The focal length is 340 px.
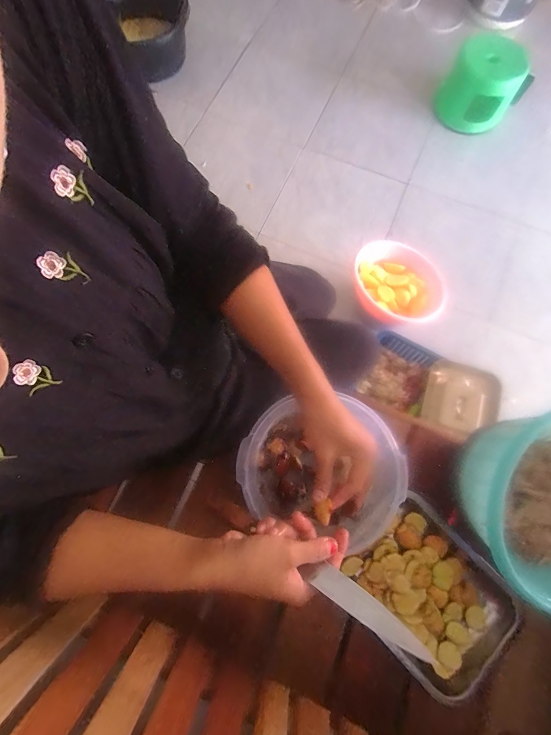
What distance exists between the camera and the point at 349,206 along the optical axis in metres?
1.169

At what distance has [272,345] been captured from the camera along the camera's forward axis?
0.362 meters

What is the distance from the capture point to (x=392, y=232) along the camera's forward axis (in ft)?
3.729

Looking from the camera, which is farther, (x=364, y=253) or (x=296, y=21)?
(x=296, y=21)

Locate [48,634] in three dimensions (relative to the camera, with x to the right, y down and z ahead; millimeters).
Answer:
(-240, 283, 355)

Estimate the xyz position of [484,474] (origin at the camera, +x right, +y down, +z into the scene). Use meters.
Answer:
(0.244, 0.125, 0.392)

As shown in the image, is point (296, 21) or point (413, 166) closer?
point (413, 166)

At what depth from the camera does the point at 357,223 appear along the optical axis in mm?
1153

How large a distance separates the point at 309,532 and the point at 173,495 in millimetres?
292

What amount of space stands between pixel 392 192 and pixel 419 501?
1.057 m

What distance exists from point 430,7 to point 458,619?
225.7cm

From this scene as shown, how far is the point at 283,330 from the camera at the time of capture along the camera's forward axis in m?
0.360

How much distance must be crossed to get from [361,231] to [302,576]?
1.091 m

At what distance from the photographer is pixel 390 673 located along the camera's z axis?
1.640 feet

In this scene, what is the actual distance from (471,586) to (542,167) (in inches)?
57.60

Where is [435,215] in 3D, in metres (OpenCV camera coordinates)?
(0.556, -0.526, 1.164)

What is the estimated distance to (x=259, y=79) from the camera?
1256mm

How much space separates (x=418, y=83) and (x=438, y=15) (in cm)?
48.4

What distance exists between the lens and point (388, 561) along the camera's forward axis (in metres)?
0.491

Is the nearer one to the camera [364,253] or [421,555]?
[421,555]

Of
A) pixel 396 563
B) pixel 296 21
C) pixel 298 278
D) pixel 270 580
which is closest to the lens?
pixel 270 580

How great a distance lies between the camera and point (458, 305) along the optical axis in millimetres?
1086

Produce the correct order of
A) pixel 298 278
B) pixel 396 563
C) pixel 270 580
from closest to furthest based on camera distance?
pixel 270 580, pixel 396 563, pixel 298 278
